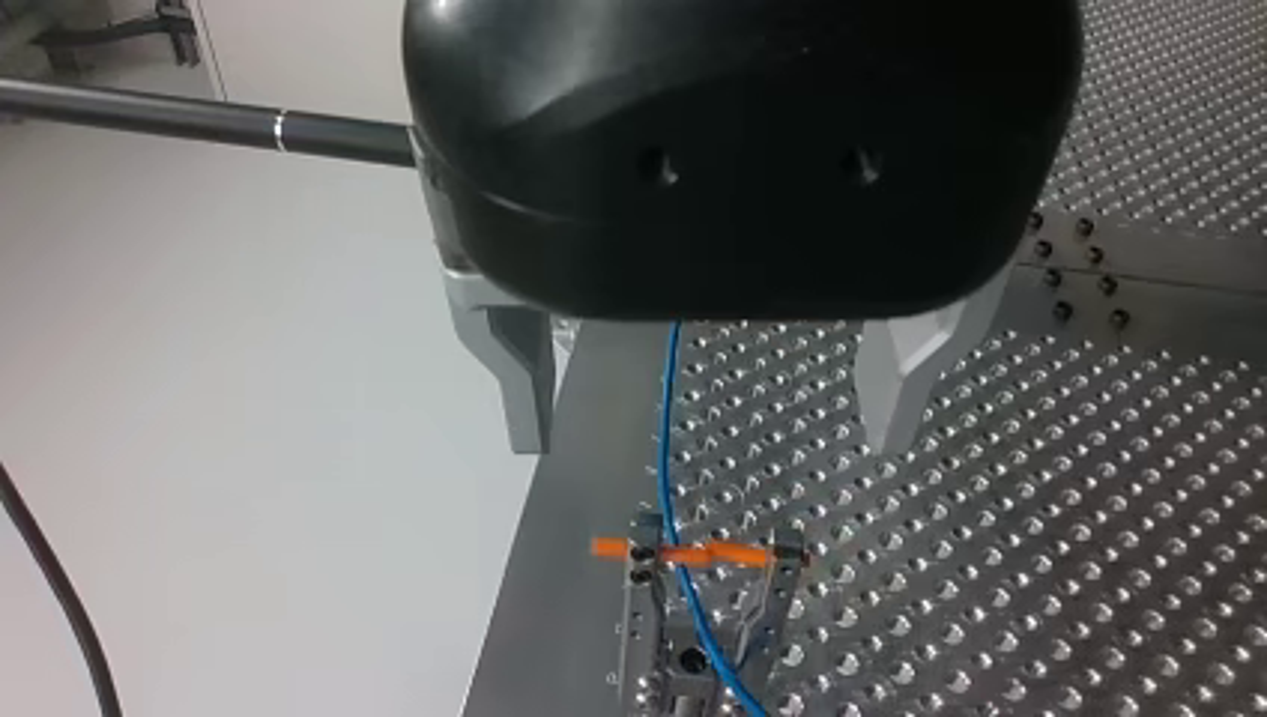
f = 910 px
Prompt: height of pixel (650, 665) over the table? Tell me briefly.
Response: Its height is 125 millimetres.

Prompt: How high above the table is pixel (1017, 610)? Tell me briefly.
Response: Its height is 0 millimetres.

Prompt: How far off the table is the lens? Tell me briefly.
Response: It's 299 millimetres up.

